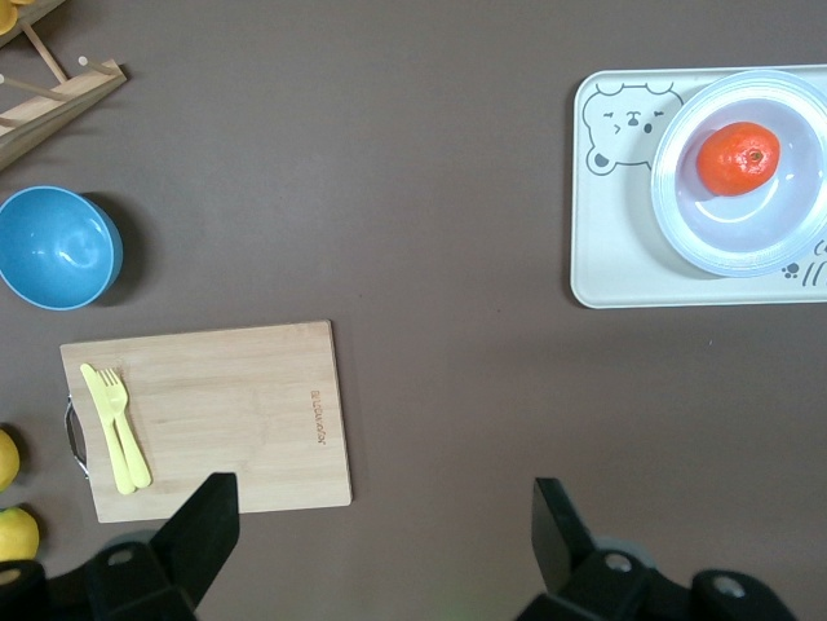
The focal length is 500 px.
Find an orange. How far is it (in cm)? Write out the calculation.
Position in the image: (739, 158)
Endpoints: (724, 128), (754, 189)
Size in pixels = sqrt((754 - 724)**2 + (189 - 128)**2) = 68 px
Real size ~ 7.3 cm
Distance from the camera = focal length * real size / size in pixels = 500 * 7.3 / 68 = 53.7 cm
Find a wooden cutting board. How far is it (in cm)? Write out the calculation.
Position in the image: (242, 401)
Endpoints: (85, 434), (340, 412)
Size in pixels = sqrt((340 - 85)**2 + (434 - 412)**2) = 256 px
Real size ~ 32.3 cm
Distance from the camera = focal length * real size / size in pixels = 500 * 32.3 / 256 = 63.1 cm
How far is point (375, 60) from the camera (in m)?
0.558
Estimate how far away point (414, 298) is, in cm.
60.4
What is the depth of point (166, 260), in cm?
59.8
